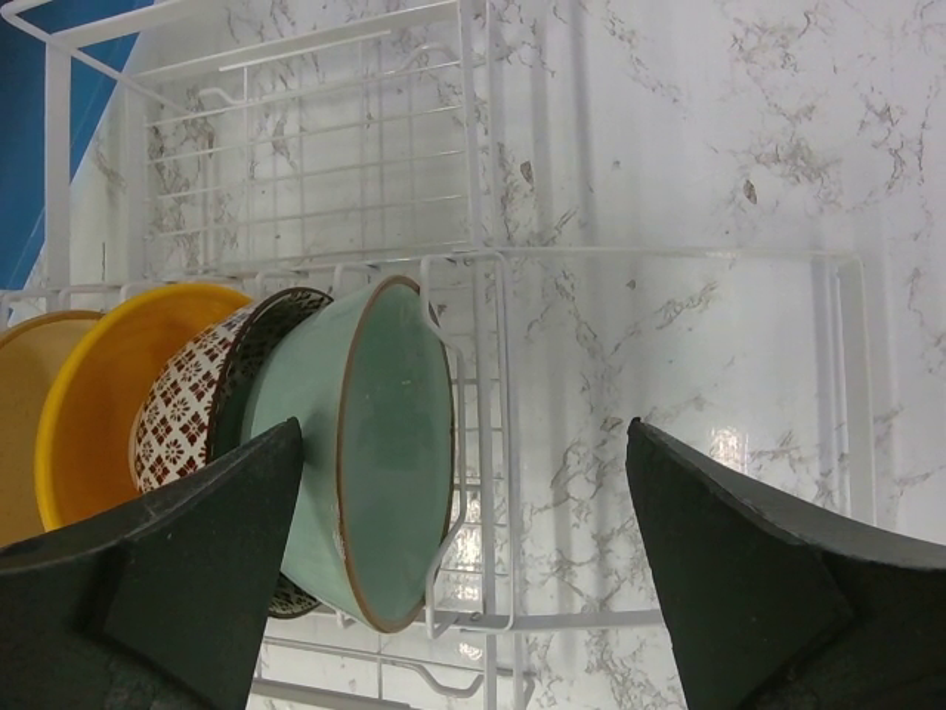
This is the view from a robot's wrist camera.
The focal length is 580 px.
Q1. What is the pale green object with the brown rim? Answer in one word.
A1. Bowl

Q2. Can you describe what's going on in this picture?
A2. A white wire rack stands on a white, marble-patterned surface, with several bowls lined up on their sides in its left part. The gripper's two dark fingers reach in from the bottom corners, with the left one overlapping the bowls. The right part of the rack looks empty, and something blue shows in the top left corner.

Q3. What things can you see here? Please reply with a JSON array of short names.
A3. ["white wire rack", "pale green bowl", "brown and white patterned bowl", "yellow-orange bowl", "tan bowl", "dark gripper fingers", "marble-patterned surface", "blue area in the corner"]

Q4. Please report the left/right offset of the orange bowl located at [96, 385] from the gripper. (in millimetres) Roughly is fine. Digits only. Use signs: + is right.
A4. -121

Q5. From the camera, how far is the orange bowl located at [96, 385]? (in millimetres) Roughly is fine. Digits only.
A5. 189

